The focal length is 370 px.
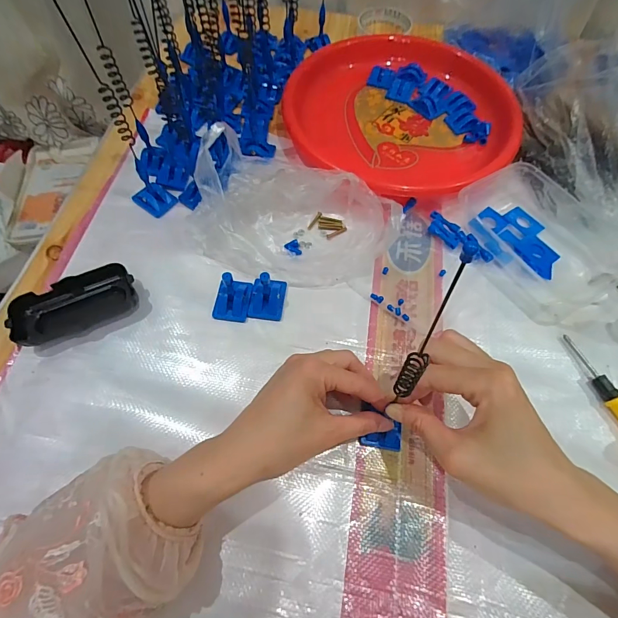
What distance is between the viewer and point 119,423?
32.1cm

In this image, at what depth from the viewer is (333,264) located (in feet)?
1.296

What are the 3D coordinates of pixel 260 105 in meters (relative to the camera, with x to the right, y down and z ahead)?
(-0.067, -0.283, 0.515)

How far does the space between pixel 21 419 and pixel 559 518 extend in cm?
41.5

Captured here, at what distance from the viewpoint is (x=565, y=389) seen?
1.146ft

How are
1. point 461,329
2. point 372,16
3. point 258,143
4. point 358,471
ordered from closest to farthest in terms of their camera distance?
point 358,471 → point 461,329 → point 258,143 → point 372,16

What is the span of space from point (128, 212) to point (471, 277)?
1.300 feet

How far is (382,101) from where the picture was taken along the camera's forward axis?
1.736 feet

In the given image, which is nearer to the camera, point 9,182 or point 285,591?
point 285,591

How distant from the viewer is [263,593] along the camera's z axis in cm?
27.1

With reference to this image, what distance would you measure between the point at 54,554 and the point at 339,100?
571mm

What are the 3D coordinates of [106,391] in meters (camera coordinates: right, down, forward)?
(-0.183, 0.075, 0.335)

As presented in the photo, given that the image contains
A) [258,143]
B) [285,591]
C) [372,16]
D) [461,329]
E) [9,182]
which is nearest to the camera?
[285,591]

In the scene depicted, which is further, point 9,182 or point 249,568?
point 9,182

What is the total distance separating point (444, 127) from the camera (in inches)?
20.05

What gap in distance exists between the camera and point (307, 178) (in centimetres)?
41.0

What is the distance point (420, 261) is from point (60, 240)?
401mm

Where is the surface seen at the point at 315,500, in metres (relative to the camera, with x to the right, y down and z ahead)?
(0.005, 0.155, 0.300)

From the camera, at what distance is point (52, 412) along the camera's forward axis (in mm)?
322

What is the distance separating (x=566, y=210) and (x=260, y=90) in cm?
42.8

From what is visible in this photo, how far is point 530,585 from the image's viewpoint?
0.280 meters

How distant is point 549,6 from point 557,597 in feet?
2.068

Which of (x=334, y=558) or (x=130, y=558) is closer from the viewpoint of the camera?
(x=130, y=558)
